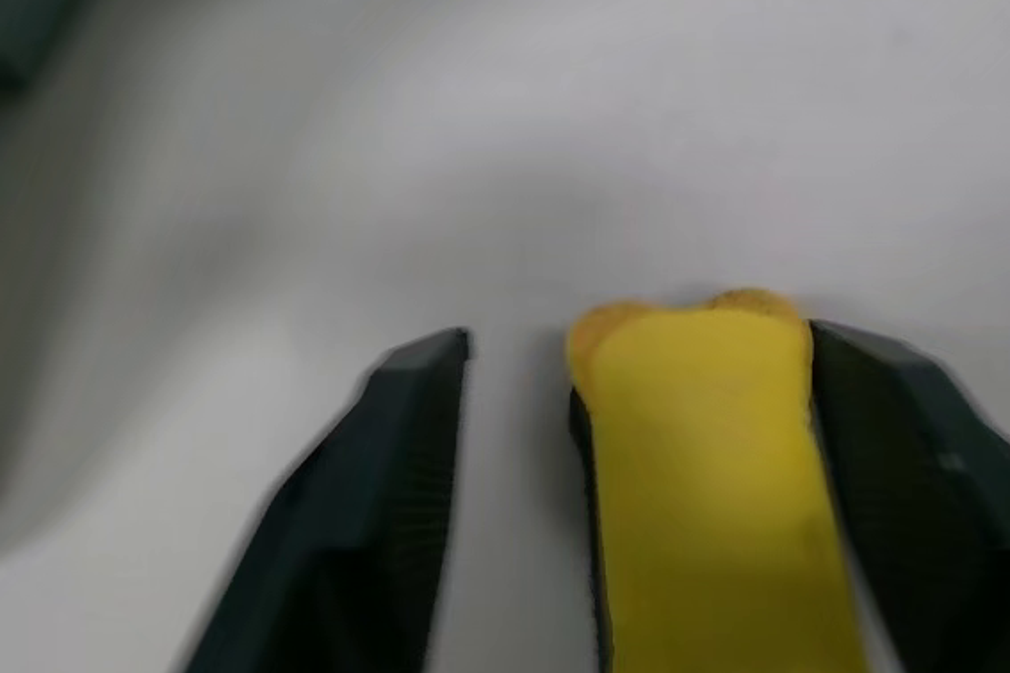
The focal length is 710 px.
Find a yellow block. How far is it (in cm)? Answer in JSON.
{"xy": [722, 558], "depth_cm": 8.2}
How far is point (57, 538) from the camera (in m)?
0.114
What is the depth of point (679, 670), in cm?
7.7
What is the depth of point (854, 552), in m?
0.094
